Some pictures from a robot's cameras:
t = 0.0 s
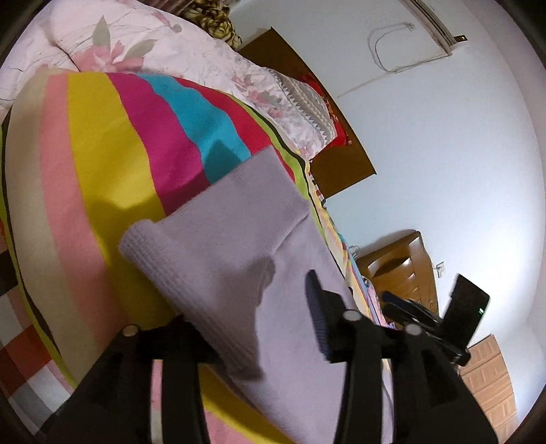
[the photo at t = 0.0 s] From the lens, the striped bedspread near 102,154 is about 0.3 ft away.
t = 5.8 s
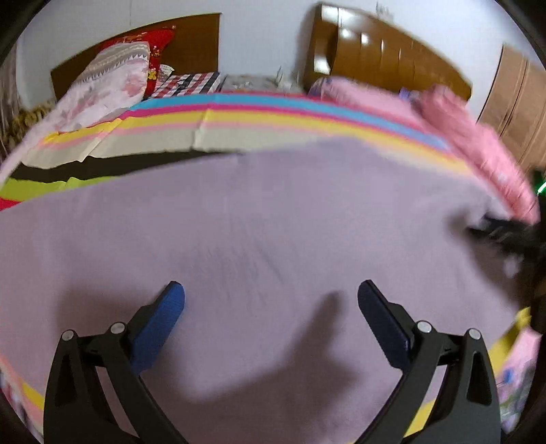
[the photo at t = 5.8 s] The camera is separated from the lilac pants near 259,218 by 0.5 ft.
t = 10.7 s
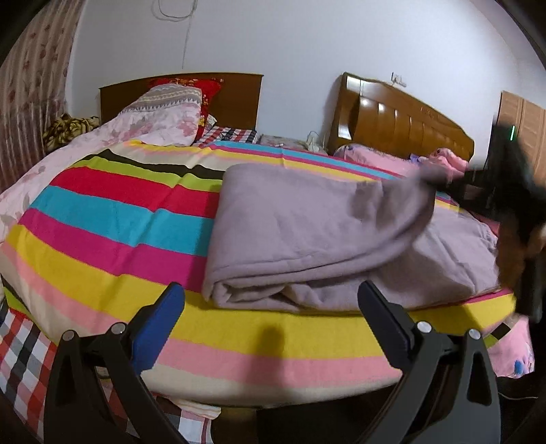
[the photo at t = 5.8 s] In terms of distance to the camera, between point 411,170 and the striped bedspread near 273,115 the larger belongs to the striped bedspread near 273,115.
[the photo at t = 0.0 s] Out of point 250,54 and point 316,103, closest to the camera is point 316,103.
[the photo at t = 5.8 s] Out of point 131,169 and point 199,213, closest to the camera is point 199,213.
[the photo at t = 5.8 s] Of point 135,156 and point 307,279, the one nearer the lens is point 307,279.
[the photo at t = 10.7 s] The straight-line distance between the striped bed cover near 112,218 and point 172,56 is 5.7 ft.
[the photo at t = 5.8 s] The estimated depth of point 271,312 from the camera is 0.4 ft.
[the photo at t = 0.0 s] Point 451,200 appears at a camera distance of 4.3 ft.
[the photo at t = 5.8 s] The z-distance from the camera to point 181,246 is 0.5 ft.
